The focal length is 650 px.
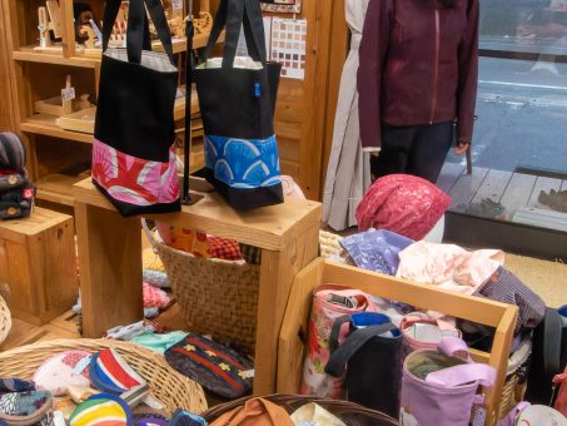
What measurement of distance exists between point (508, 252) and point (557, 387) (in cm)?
218

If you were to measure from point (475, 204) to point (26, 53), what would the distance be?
2.36 meters

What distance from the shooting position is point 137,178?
102cm

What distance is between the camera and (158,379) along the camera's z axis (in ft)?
3.85

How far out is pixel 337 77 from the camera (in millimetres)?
3427

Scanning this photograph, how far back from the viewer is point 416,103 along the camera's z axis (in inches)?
98.4

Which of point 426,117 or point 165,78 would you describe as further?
point 426,117

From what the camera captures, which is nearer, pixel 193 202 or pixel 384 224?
pixel 193 202

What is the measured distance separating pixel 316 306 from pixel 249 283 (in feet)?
0.50

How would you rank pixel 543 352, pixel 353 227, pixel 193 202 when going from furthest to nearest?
pixel 353 227 → pixel 543 352 → pixel 193 202

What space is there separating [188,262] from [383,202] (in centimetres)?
71

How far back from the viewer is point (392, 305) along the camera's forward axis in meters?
1.33

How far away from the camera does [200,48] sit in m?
3.22

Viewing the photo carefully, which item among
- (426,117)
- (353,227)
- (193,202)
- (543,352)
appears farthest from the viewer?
(353,227)

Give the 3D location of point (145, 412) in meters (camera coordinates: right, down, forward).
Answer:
(-0.24, 0.35, 1.12)

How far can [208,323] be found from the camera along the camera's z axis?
1313 mm

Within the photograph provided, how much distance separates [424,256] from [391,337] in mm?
411

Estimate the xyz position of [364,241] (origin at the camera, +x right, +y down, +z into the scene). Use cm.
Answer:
(18, 6, 147)

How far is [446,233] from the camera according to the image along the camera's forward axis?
348cm

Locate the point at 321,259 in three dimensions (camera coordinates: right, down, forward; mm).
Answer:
(67, 86, 1210)

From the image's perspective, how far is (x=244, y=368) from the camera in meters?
1.21

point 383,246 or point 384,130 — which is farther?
point 384,130

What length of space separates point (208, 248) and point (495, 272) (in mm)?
579
